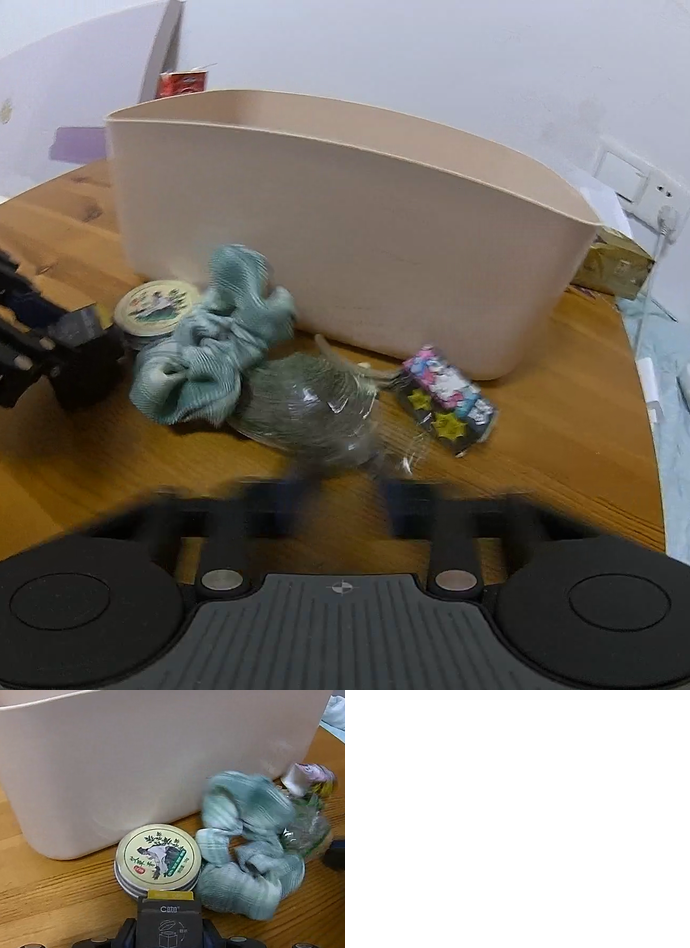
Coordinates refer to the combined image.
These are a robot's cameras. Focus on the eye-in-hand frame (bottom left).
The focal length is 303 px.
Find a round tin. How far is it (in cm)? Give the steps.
Position in the image: (156, 861)
Edges: (113, 866), (199, 852)
Apparent size = sqrt((199 - 113)**2 + (866 - 852)**2) = 87 px
Real size ~ 5.3 cm
Distance = focal length * real size / apparent size = 303 * 5.3 / 87 = 18.5 cm
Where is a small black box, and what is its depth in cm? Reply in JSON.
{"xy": [169, 939], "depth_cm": 13.0}
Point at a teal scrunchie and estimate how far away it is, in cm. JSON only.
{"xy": [244, 852], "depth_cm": 18.2}
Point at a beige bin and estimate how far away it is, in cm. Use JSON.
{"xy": [145, 723], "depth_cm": 13.4}
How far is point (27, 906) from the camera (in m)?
0.178
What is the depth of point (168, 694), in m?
0.126
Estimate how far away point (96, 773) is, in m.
0.144
